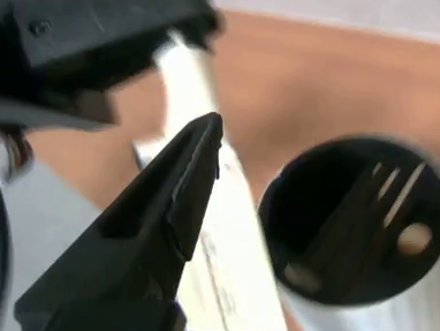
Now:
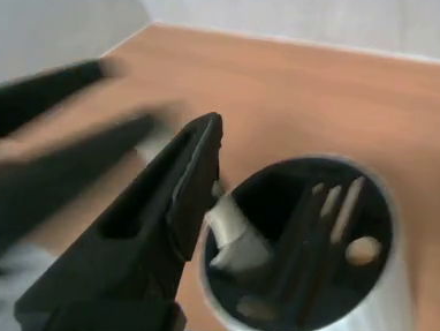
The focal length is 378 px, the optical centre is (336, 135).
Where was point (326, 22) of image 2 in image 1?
[379, 5]
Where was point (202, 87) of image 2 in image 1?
[251, 68]
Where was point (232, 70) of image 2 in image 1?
[281, 53]
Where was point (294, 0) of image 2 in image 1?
out of view
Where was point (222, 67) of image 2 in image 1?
[272, 49]
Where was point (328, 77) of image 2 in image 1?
[379, 62]
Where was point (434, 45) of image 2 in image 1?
out of view
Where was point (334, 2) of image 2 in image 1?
out of view
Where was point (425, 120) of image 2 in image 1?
out of view
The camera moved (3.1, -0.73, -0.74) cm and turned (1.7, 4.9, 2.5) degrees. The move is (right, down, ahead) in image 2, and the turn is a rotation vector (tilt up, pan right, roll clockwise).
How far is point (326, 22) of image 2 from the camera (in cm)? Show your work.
In image 1: (379, 5)
Lens distortion: small
Corrected for the turn = (379, 5) rotated by (-1.7, -4.9, -2.5) degrees = (341, 17)
Shift in x = 341 - 326 = 15 px
Pixels from centre = 341 - 336 = 5 px
Depth = (focal length * move right - pixels from centre * move ahead) / shift = (378 * 3.1 - 5 * (-0.74)) / 15 = (1171.8 - (-3.7)) / 15 = 1175.5 / 15 = 78.4 cm
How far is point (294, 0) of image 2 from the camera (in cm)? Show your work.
In image 1: out of view, so can't triangulate
Depth by eye ~ 77.1 cm
